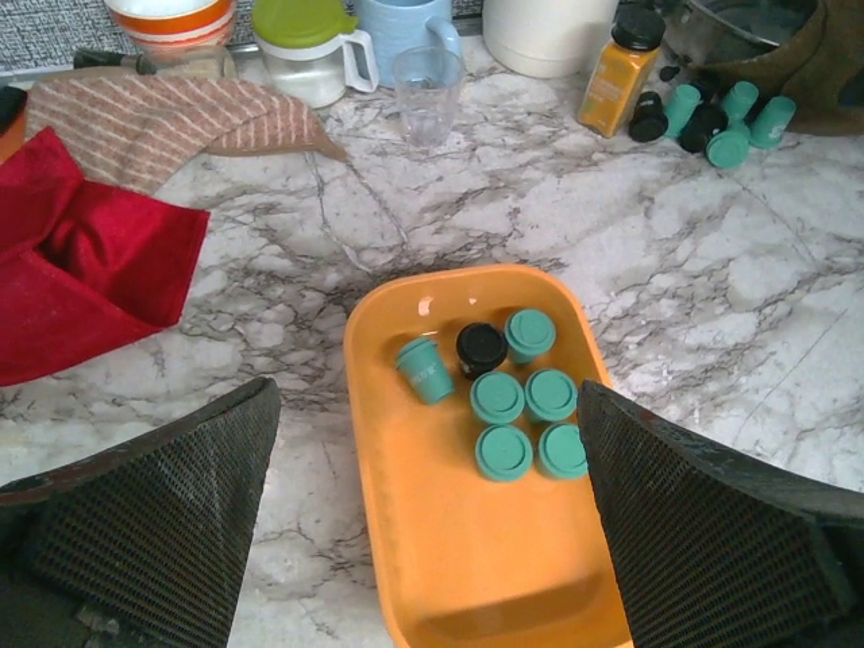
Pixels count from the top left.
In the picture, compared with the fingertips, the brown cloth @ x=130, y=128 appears higher.
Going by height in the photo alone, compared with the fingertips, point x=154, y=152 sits higher.
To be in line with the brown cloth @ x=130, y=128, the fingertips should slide 0.252 metres to the left.
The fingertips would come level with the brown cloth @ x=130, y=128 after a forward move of 0.335 metres.
